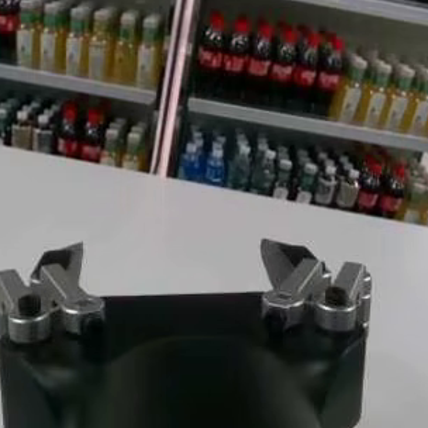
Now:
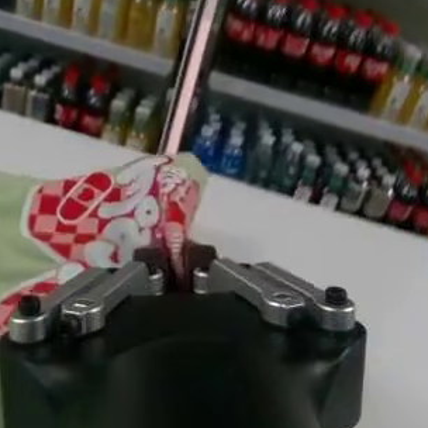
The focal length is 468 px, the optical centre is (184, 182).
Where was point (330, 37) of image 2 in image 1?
[287, 57]
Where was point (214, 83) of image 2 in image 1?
[193, 107]
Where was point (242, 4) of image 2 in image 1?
[210, 37]
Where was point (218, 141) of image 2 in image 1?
[202, 155]
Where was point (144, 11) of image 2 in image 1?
[126, 52]
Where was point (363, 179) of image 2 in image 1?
[331, 175]
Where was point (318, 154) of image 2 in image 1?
[291, 157]
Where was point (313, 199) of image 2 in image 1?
[290, 197]
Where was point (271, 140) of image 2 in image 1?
[247, 149]
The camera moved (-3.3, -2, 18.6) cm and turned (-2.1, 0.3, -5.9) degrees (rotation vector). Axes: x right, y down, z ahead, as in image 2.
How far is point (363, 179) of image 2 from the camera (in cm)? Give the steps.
Same point in image 1: (331, 175)
Lens distortion: small
With the camera's turn undone = (331, 175) rotated by (2.1, -0.3, 5.9) degrees = (329, 173)
Disparity in x = 329 - 363 = -34 px
Pixels from centre = 329 - 184 = 145 px
Depth = (focal length · move right - pixels from centre · move ahead) / disparity = (468 · (-3.3) - 145 · 18.6) / (-34) = (-1544.4 - 2697) / (-34) = -4241.4 / (-34) = 124.7 cm
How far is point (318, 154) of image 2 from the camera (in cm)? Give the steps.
Same point in image 1: (291, 157)
Lens distortion: small
With the camera's turn undone = (291, 157) rotated by (2.1, -0.3, 5.9) degrees = (292, 151)
Disparity in x = 292 - 318 = -26 px
Pixels from centre = 292 - 184 = 108 px
Depth = (focal length · move right - pixels from centre · move ahead) / disparity = (468 · (-3.3) - 108 · 18.6) / (-26) = (-1544.4 - 2008.8) / (-26) = -3553.2 / (-26) = 136.7 cm
